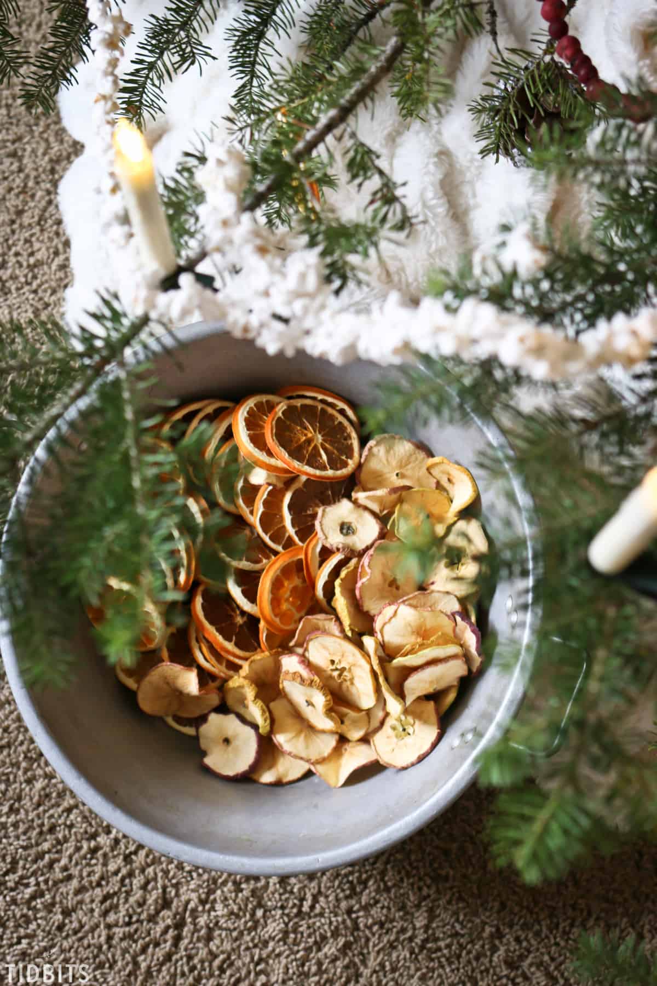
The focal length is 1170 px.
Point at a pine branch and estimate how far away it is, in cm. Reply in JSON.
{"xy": [333, 118], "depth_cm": 67.7}
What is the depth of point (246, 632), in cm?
90.8
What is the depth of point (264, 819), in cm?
85.8
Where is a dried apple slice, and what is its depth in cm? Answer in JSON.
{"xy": [174, 692], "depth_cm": 89.0}
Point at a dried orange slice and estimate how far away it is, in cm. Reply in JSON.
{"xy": [313, 439], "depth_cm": 88.6}
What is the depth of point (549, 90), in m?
0.827
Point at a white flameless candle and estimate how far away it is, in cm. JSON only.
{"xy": [142, 196], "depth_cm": 61.0}
